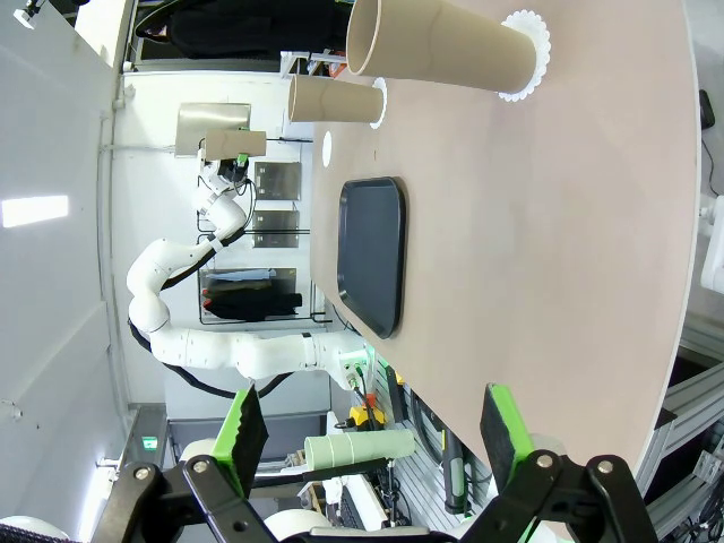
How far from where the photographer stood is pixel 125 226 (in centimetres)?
390.1

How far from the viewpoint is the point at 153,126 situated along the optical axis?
12.462 feet

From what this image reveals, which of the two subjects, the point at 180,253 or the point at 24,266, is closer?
the point at 180,253

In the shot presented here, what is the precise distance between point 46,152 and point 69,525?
111.13 inches

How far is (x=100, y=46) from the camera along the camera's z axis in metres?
3.047

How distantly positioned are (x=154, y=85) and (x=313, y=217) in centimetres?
378.6

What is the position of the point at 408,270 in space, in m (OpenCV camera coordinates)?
(0.065, -0.018, 0.602)

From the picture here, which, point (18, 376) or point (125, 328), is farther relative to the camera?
point (125, 328)

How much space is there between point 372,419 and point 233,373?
151.21 inches

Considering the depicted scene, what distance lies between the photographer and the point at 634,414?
0.237 m

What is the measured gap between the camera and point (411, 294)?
0.598 metres

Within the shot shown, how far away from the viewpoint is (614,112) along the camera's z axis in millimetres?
242

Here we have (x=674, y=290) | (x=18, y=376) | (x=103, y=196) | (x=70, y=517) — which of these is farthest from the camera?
(x=103, y=196)

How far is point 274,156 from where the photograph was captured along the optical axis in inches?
168.05

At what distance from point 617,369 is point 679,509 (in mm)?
540

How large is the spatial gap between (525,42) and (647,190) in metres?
0.182

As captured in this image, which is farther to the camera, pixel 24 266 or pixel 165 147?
pixel 165 147

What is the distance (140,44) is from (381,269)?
465.5 cm

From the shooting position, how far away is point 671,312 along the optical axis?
212 millimetres

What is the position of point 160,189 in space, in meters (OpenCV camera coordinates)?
(-2.196, -1.008, 3.961)

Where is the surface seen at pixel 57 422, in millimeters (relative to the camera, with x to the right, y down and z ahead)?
(-2300, 1041, 2328)

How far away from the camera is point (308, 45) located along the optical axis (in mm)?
2250

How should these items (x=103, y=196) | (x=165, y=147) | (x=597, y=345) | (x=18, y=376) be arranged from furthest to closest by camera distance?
1. (x=165, y=147)
2. (x=103, y=196)
3. (x=18, y=376)
4. (x=597, y=345)
